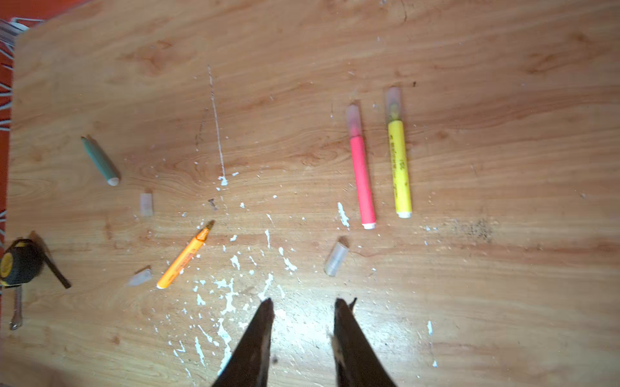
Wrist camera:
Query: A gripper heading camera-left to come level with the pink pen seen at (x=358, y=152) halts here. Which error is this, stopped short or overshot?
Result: overshot
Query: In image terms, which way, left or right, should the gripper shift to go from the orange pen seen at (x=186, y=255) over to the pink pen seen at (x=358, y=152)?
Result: right
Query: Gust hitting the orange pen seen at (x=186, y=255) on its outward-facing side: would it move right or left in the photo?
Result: right
